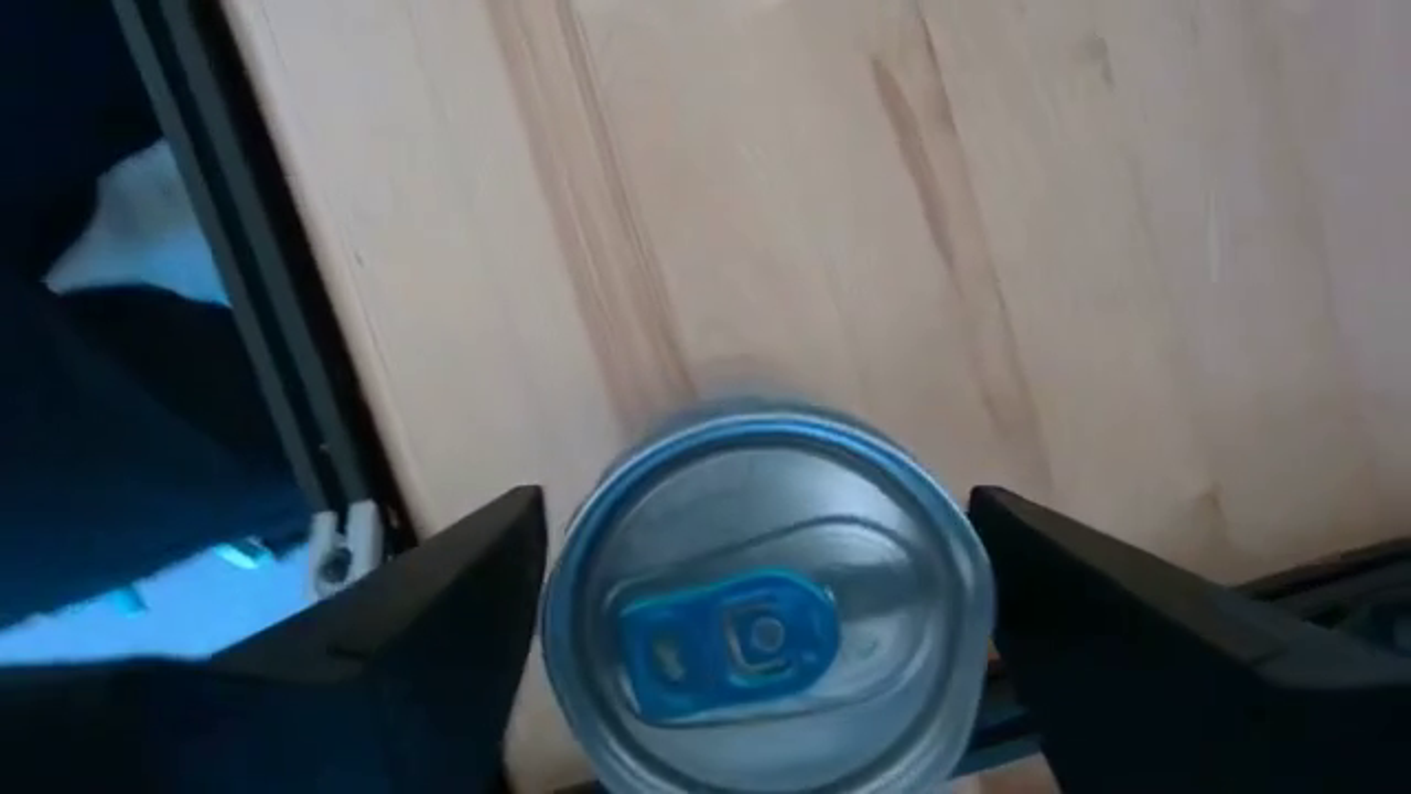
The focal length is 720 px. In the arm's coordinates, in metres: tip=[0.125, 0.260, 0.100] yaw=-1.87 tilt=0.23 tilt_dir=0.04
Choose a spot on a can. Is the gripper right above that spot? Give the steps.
Can: at (772, 592)
Where the gripper would land: (772, 520)
Offset right in the image ≈ 0.000 m
Offset up in the image ≈ 0.001 m
Image right, in the arm's axes = (cos(yaw), sin(yaw)) = (cos(-1.87), sin(-1.87)) = (-0.295, -0.956)
Image up, in the arm's axes = (-sin(yaw), cos(yaw)) = (0.956, -0.295)
Move = offset right × image right + offset up × image up = 0.000 × (-0.295, -0.956) + 0.001 × (0.956, -0.295) = (0.001, 0.000) m
Target = tip + move = (0.125, 0.260) + (0.001, 0.000) = (0.126, 0.260) m
Length of the move = √(0.001² + 0.000²) = 0.001 m
Lined up (within 0.02 m)? 0.001 < 0.02, so yes
